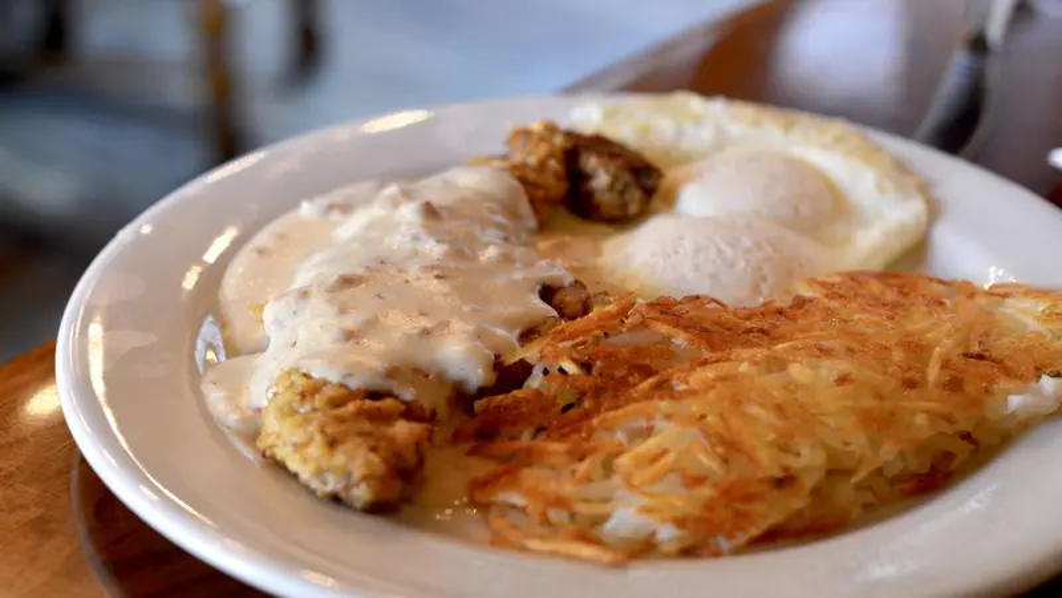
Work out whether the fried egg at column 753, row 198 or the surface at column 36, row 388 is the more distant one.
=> fried egg at column 753, row 198
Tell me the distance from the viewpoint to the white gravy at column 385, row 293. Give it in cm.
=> 36.3
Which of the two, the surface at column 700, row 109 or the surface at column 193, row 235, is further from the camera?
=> surface at column 700, row 109
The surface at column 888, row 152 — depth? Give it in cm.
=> 47.2
